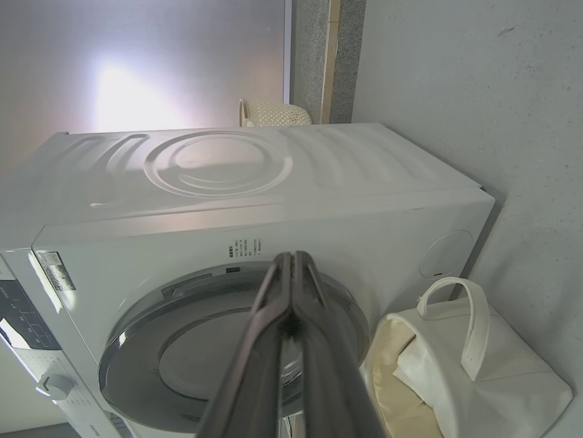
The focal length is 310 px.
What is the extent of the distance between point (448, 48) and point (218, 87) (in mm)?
798

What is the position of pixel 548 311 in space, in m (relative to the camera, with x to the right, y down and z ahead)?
(0.387, 0.140, 0.448)

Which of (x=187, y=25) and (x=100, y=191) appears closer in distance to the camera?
(x=100, y=191)

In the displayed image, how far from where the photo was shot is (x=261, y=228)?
1.328ft

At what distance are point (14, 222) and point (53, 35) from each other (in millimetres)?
876

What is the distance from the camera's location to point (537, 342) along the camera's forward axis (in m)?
0.465

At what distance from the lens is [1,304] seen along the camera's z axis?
384 mm

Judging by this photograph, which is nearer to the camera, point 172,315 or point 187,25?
point 172,315

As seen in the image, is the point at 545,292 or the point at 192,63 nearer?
the point at 545,292

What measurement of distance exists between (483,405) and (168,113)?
46.73 inches

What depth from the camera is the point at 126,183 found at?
1.573ft

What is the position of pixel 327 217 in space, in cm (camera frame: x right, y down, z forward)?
(4.9, -0.3, 42.5)

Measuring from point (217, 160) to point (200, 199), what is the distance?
0.141m

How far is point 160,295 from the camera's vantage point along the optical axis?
1.388 ft

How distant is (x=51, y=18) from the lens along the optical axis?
2.947 feet

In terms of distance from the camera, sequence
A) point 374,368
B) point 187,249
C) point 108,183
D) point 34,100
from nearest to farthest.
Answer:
1. point 187,249
2. point 108,183
3. point 374,368
4. point 34,100

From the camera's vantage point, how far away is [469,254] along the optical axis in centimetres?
53.7

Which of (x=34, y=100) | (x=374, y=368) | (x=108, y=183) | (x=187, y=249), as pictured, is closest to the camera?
(x=187, y=249)

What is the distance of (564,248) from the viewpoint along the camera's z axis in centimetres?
42.1

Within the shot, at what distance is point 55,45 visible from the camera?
93.4 centimetres

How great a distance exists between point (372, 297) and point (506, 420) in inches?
9.40

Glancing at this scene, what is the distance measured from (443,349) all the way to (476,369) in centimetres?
5.1

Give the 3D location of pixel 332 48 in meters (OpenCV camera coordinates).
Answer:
(0.112, -0.474, 0.836)
